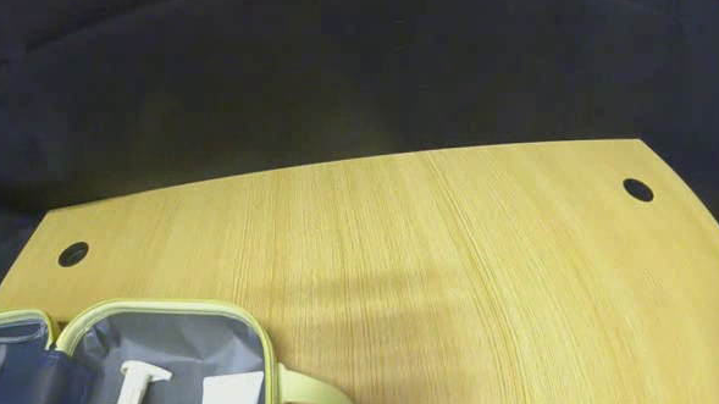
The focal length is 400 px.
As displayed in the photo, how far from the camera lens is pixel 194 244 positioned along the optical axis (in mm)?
469

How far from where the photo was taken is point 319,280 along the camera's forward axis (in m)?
0.415

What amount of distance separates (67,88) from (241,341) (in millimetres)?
384

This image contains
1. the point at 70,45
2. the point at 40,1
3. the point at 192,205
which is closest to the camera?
the point at 40,1

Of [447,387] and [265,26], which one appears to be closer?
[447,387]

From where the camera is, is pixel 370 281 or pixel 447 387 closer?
pixel 447 387

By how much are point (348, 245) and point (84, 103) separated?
1.228ft

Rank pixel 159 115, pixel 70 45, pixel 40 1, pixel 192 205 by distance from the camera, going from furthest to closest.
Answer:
1. pixel 192 205
2. pixel 159 115
3. pixel 70 45
4. pixel 40 1

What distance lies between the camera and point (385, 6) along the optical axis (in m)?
0.371

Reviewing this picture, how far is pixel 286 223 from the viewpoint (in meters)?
0.489

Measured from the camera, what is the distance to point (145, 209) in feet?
1.750

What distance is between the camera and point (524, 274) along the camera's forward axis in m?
0.404

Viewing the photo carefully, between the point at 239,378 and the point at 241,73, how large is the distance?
35.4cm

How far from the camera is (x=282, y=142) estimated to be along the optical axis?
1.687ft

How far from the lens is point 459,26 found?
39.7cm

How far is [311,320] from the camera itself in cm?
37.3

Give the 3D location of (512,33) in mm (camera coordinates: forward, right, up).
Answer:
(407, 199, 225)

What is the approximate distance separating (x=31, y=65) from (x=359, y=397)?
533mm

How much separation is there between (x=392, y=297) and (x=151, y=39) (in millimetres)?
395

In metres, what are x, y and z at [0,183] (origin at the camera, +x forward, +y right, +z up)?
(0.431, -0.548, 0.055)

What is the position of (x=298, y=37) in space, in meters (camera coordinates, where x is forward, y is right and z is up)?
(0.385, -0.051, 0.199)

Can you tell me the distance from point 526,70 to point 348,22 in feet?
0.776

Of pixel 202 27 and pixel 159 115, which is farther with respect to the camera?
pixel 159 115
